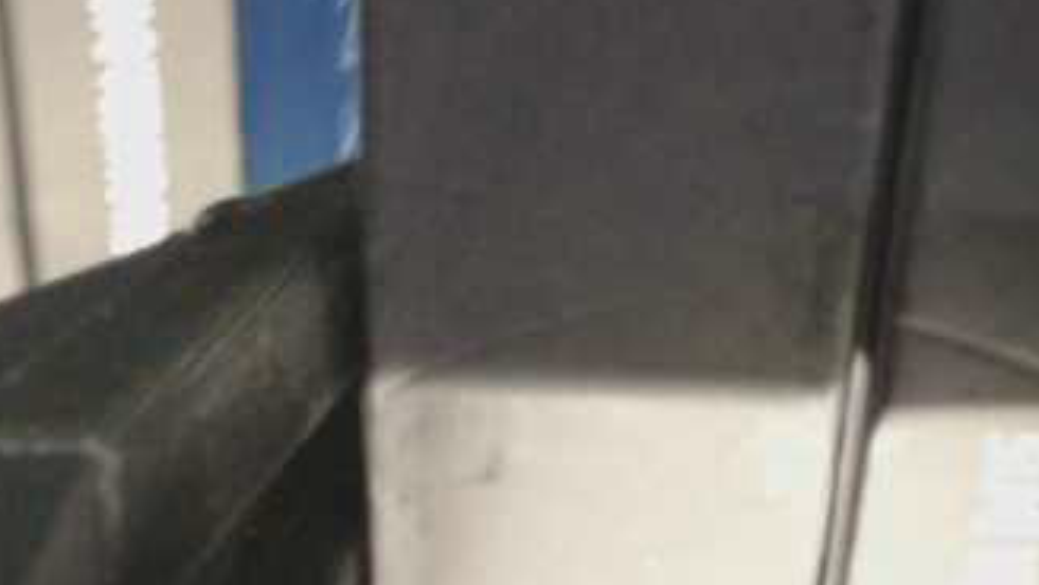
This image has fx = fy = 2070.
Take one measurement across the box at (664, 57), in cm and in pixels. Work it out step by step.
True size ~ 2.8 cm
Edge pixels: (370, 57), (894, 57)
Apparent size = 894 - 370 = 524 px
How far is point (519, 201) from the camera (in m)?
0.117
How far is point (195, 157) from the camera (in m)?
0.193
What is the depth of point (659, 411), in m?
0.126
